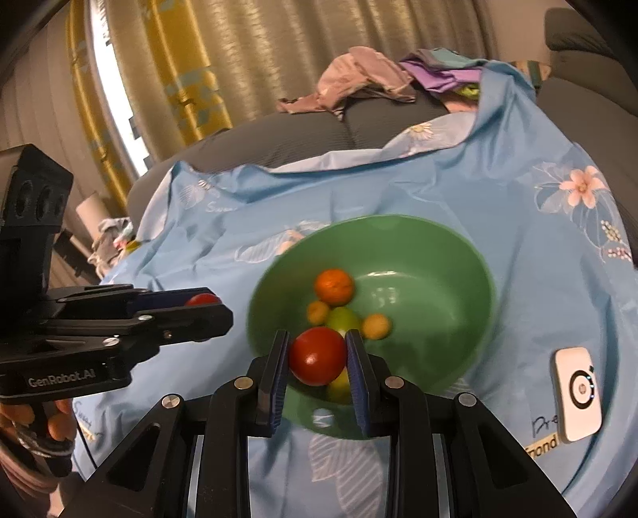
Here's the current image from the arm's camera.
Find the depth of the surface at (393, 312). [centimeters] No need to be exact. About 25 cm.
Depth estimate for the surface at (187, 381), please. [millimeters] Around 247 mm.
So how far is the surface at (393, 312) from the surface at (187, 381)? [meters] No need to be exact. I get 0.25 m.
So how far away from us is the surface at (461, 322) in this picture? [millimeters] Somewhere near 199 mm.
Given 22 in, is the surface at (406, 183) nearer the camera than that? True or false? true
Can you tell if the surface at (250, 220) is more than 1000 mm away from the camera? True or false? false
